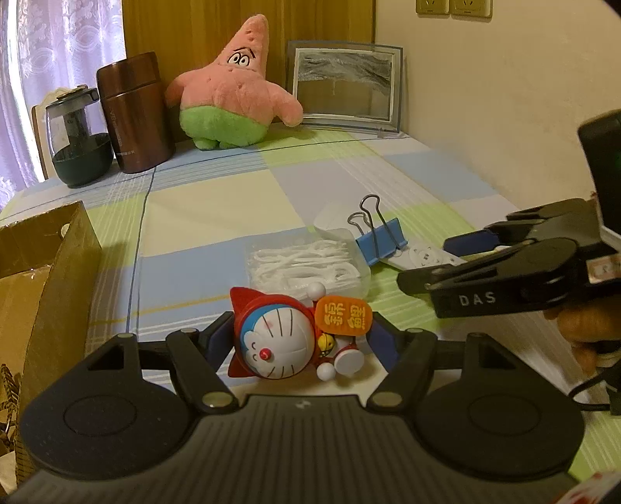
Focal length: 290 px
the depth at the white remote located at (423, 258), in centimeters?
22.5 centimeters

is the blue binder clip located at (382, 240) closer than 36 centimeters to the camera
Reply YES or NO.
YES

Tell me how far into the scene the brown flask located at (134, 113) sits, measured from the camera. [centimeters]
36.3 centimeters

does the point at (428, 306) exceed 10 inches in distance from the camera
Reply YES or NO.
NO

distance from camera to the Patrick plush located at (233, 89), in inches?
14.8 inches

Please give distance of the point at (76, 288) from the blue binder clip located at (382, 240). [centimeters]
25.6 centimeters

